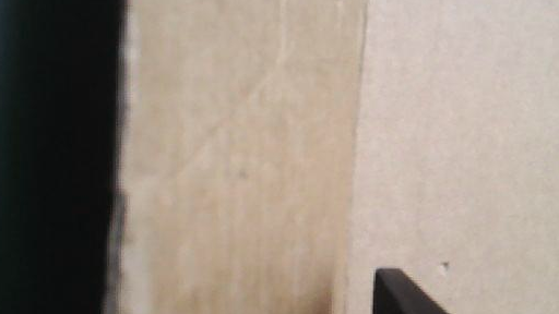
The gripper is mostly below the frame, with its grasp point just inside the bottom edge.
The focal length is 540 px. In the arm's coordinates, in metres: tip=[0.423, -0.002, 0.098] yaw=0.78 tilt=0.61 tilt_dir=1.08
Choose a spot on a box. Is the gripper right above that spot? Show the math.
Box: at (478, 98)
Spot straight below the gripper: (242, 284)
Gap right in the picture ≈ 0.095 m
Gap up in the picture ≈ 0.041 m
Picture right, in the arm's axes = (cos(yaw), sin(yaw)) = (cos(0.78), sin(0.78)) = (0.711, 0.703)
Picture up, in the arm's axes = (-sin(yaw), cos(yaw)) = (-0.703, 0.711)
Move = gap right × picture right + gap up × picture up = 0.095 × (0.711, 0.703) + 0.041 × (-0.703, 0.711) = (0.039, 0.096) m
Target = tip + move = (0.423, -0.002) + (0.039, 0.096) = (0.462, 0.094) m
Distance to move = √(0.039² + 0.096²) = 0.104 m
Lined up (within 0.02 m)? 0.104 ≥ 0.02, so no
